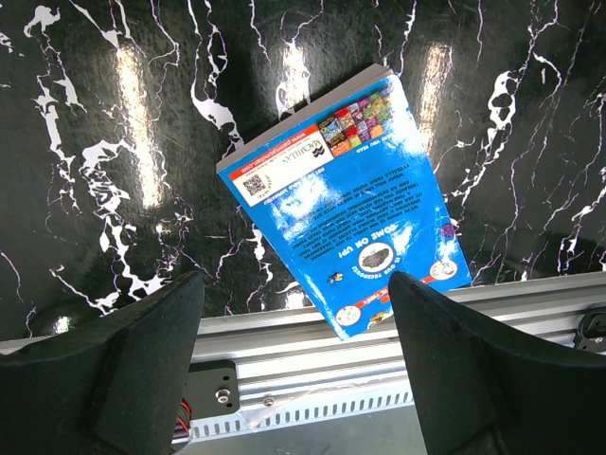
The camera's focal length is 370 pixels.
In this photo, of pixel (58,365) and pixel (431,302), the more distant one is pixel (431,302).
Pixel (537,63) sits eleven inches from the camera.
Looking at pixel (299,430) and pixel (143,304), the camera sits closer to pixel (143,304).
The distance from the camera to pixel (338,252) is twelve inches.
Pixel (318,105) is at a depth of ten inches.
